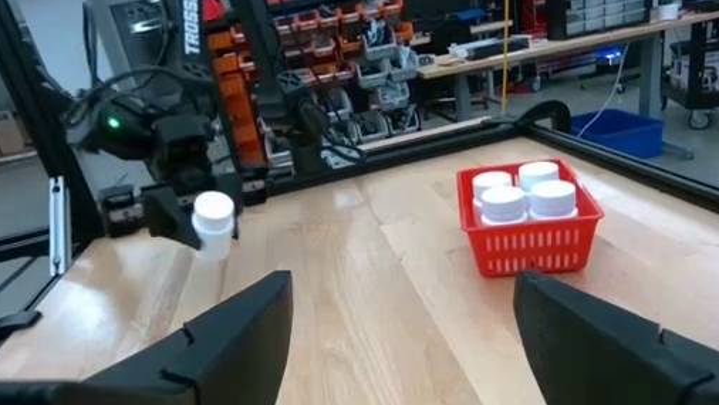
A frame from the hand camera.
**Question:** So how far away from us is the point at 513,47 in this picture?
a. 243 centimeters
b. 517 centimeters
c. 1101 centimeters
d. 114 centimeters
**Answer:** a

**Question:** the camera and the point at 245,74 more than 460 centimeters apart?
a. No
b. Yes
**Answer:** a

**Question:** What's the 3D distance the point at 245,74 to the point at 513,47?
a. 145 centimeters
b. 87 centimeters
**Answer:** a

**Question:** How far from the camera would you say the point at 425,286 is?
a. 42 centimeters
b. 25 centimeters
**Answer:** a

**Question:** Please give distance of the point at 492,235 from the point at 498,265.
a. 6 centimeters
b. 11 centimeters
c. 3 centimeters
**Answer:** c

